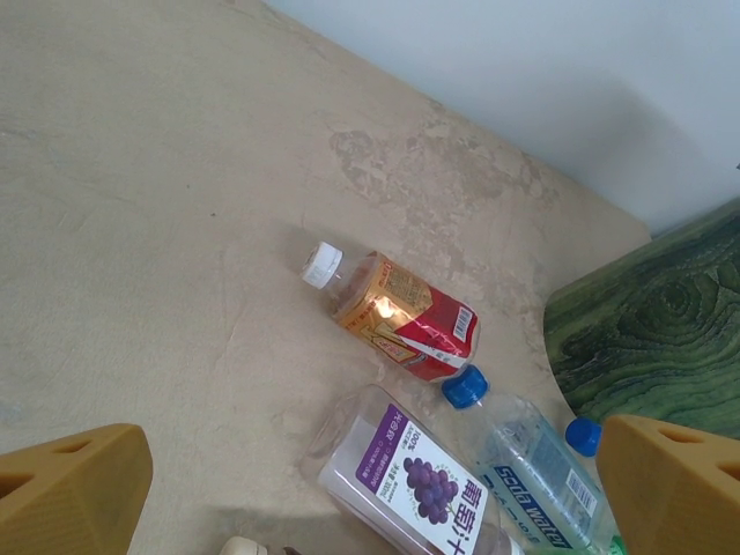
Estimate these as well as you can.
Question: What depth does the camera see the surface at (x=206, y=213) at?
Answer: Roughly 30.8 cm

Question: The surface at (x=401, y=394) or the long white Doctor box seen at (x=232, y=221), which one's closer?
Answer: Long white Doctor box not found

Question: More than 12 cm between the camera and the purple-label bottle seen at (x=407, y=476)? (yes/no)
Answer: Yes

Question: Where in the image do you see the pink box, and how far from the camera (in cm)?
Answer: Not found

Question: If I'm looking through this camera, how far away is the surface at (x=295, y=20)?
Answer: Roughly 45.9 cm

